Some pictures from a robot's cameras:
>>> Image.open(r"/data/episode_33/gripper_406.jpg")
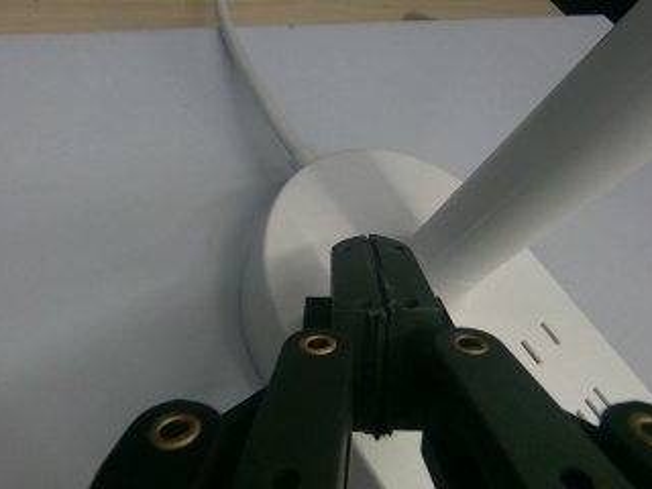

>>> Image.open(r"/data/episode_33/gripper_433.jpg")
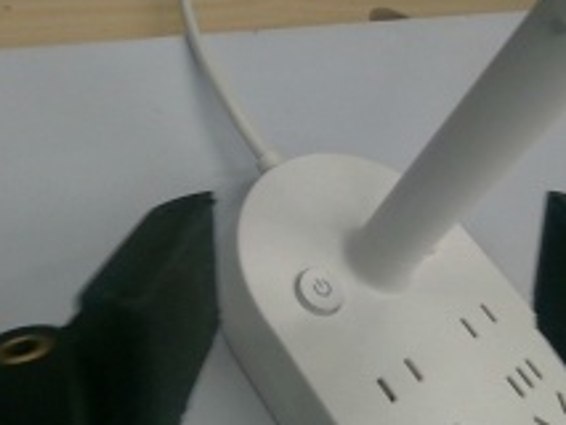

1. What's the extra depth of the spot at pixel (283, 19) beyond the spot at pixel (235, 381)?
17.6 cm.
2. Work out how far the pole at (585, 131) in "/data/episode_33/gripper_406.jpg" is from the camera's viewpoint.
7.9 cm.
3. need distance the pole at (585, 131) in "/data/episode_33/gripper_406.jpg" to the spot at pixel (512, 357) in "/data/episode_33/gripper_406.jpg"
4.3 cm.
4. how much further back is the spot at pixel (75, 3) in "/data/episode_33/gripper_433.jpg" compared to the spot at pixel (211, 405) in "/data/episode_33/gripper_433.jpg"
12.0 cm.
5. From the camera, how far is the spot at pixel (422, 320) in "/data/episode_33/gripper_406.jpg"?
7.6 cm.
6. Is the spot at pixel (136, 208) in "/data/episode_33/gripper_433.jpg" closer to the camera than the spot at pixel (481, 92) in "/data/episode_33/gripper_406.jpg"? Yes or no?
Yes.
